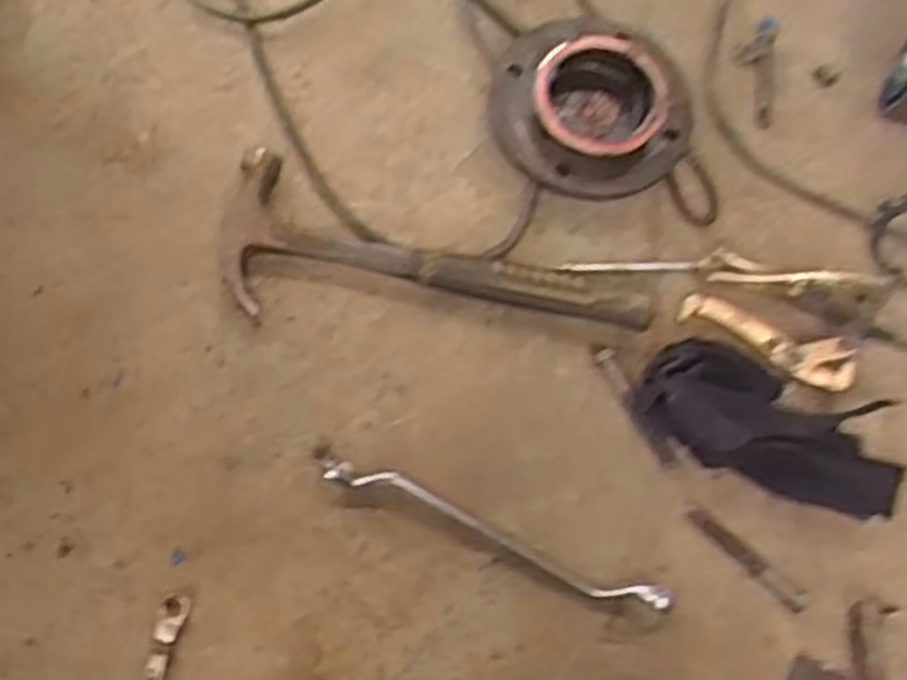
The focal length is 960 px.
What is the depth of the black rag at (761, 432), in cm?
67.3
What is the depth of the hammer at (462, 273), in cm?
71.4
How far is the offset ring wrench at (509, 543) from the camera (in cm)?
66.0
